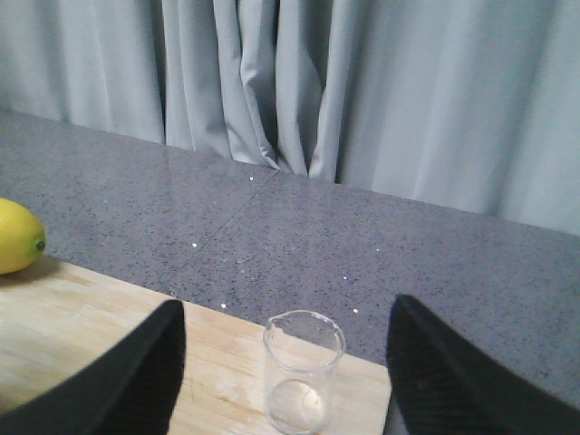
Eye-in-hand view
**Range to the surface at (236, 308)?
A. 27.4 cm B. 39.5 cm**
B

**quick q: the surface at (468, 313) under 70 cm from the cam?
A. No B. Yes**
B

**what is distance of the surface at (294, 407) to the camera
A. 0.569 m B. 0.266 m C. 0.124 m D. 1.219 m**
B

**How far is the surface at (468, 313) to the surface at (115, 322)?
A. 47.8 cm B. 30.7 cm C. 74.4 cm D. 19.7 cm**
B

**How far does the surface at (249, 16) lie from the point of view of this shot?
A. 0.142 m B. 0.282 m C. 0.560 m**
C

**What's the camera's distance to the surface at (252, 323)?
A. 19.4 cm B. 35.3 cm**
B

